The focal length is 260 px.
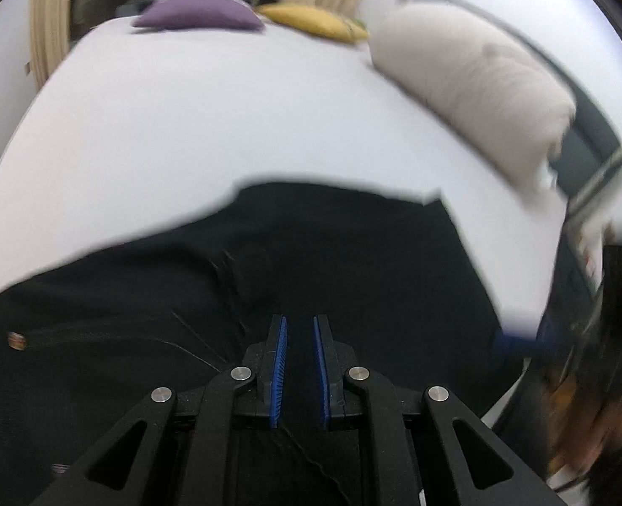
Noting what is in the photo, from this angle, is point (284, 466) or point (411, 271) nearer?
point (284, 466)

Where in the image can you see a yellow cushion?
(314, 20)

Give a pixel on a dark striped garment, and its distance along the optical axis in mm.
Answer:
(376, 273), 204 mm

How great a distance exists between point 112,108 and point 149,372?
31.0cm

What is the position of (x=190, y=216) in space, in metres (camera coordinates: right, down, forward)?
(-0.090, -0.028, 0.179)

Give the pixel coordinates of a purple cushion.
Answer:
(199,12)

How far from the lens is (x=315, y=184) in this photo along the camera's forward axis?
237 millimetres

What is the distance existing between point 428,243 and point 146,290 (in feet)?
0.810

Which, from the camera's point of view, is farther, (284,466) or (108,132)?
(108,132)

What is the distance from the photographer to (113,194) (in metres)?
0.164

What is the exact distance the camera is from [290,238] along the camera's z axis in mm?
192

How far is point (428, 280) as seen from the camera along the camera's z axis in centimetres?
21.8

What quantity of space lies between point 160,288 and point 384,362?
6.21 inches

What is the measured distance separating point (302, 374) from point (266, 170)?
0.177m

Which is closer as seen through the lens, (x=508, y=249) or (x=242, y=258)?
(x=242, y=258)

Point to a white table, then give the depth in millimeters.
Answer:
(205,124), 241 millimeters

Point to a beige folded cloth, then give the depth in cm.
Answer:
(475, 86), 43.9 cm

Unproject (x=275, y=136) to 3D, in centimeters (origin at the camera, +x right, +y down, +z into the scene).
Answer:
(-3.8, -12.8, 26.4)

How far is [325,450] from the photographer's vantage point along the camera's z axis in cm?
12.4

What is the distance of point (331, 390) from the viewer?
68 millimetres

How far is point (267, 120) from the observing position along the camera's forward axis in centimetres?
27.7

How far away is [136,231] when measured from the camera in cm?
15.8
